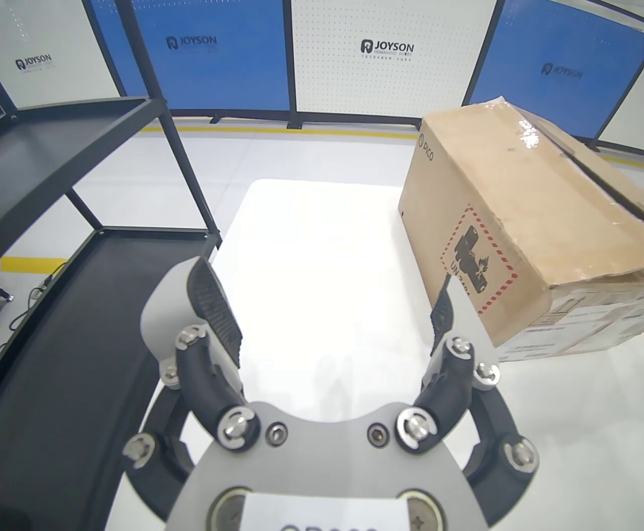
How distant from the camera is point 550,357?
28.6 centimetres

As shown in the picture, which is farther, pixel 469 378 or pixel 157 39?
pixel 157 39

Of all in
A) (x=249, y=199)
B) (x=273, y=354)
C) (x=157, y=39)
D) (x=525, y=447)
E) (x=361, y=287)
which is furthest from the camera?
(x=157, y=39)

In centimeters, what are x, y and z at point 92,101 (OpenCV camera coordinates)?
(-43.5, -30.2, 40.4)

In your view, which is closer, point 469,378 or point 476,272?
point 469,378

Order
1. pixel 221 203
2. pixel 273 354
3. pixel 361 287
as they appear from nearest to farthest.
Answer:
pixel 273 354 < pixel 361 287 < pixel 221 203

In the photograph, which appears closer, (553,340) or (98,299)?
(553,340)

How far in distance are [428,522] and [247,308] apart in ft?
1.00

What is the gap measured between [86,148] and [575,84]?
10.702 ft

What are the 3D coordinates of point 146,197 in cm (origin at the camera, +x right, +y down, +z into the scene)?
(-111.4, -41.8, 142.6)

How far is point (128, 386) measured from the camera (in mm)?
433

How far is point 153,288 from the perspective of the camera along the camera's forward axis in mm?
576

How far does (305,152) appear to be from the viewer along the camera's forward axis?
190.1 centimetres

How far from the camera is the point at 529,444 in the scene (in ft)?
0.21

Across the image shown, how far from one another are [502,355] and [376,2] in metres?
2.36

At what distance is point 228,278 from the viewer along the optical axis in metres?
0.35

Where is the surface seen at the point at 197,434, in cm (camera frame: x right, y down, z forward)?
(-12.8, 16.5, 22.5)

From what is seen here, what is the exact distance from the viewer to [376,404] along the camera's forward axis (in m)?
0.25

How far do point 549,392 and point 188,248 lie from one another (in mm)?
788

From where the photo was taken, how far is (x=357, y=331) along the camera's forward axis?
0.30 metres

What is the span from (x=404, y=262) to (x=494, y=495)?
1.119ft

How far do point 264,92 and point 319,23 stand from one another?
65.5 cm

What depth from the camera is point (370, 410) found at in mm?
248
